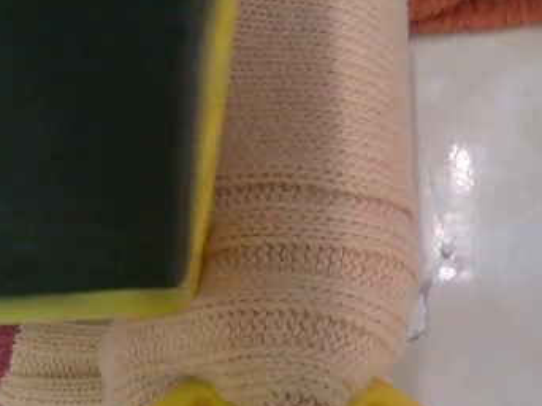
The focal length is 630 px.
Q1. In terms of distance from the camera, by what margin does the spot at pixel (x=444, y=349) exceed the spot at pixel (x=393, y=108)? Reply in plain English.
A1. The range offset of the spot at pixel (x=444, y=349) beyond the spot at pixel (x=393, y=108) is 2.7 centimeters.

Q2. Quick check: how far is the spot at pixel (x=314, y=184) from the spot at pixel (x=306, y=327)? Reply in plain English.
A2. A string stretched from the spot at pixel (x=314, y=184) to the spot at pixel (x=306, y=327) would measure 1.9 centimeters.

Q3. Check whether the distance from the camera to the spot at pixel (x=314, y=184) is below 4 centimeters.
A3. no

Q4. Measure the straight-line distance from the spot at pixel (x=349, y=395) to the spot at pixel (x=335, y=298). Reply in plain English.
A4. A string stretched from the spot at pixel (x=349, y=395) to the spot at pixel (x=335, y=298) would measure 1.2 centimeters.

